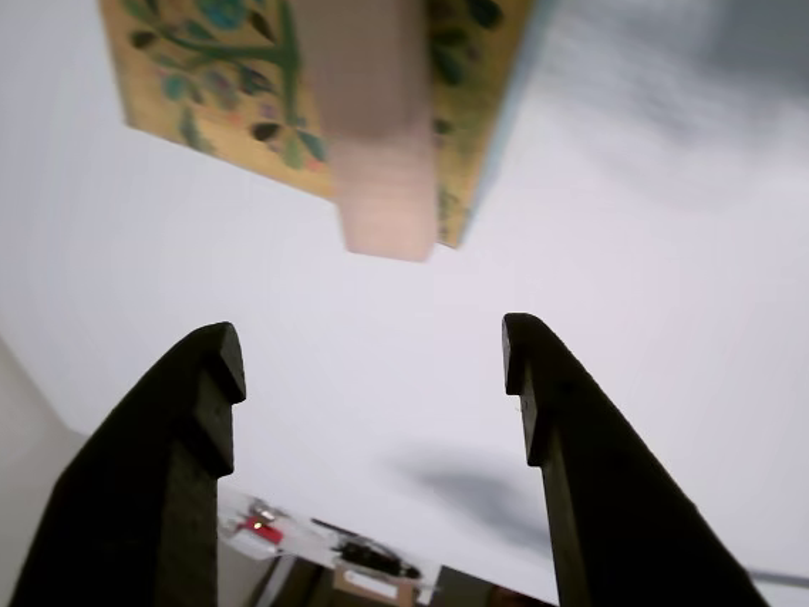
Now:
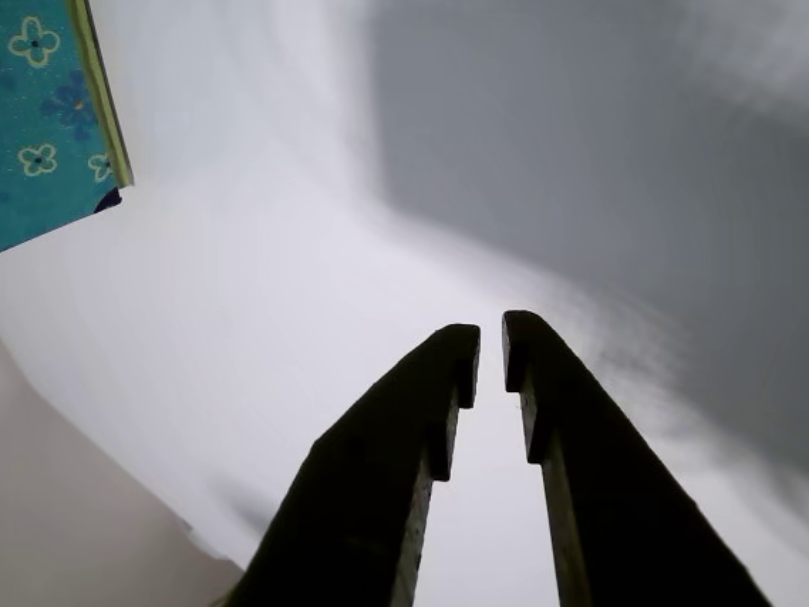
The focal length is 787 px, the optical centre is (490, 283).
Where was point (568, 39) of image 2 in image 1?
out of view
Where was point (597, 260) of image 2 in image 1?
out of view
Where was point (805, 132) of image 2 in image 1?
out of view
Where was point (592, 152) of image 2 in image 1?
out of view
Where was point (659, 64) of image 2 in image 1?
out of view
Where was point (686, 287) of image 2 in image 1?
out of view
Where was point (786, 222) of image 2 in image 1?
out of view
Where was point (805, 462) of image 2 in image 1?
out of view
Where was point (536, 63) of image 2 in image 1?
out of view
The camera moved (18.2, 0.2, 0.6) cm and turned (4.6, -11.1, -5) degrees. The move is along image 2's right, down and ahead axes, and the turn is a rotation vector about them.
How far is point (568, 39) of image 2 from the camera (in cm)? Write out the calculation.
Match in image 1: out of view, so can't triangulate
Estimated depth ≈ 13.0 cm
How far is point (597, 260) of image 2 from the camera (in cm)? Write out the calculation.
Match in image 1: out of view, so can't triangulate
Estimated depth ≈ 15.0 cm
